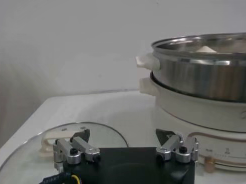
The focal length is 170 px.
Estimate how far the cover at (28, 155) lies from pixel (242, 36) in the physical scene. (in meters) about 0.610 meters
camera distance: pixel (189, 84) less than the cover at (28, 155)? yes
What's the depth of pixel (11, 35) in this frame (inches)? about 23.7 inches
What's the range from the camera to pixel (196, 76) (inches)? about 10.4 inches
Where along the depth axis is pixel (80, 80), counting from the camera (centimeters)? about 68.2 centimeters
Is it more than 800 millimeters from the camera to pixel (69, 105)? no
